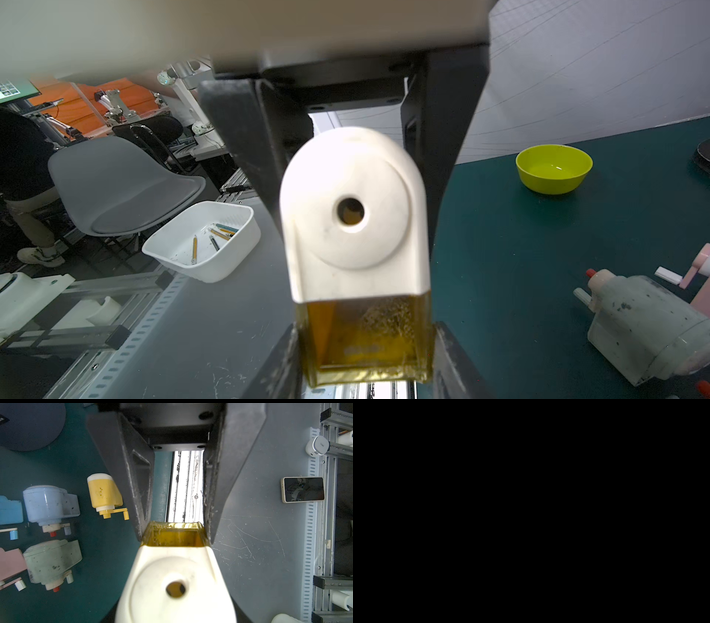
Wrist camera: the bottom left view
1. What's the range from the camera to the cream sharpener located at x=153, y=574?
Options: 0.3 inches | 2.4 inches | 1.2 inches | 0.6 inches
2.4 inches
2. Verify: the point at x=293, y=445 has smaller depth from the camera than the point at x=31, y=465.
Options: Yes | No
No
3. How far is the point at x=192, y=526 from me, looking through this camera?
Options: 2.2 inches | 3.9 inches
3.9 inches
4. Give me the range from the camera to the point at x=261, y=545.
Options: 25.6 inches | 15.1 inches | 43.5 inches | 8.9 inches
15.1 inches
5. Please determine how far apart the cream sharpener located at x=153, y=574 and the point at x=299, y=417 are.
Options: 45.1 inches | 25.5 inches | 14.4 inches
25.5 inches
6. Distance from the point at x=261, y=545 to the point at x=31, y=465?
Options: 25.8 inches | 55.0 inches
25.8 inches
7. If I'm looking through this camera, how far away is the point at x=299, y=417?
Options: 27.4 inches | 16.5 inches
16.5 inches
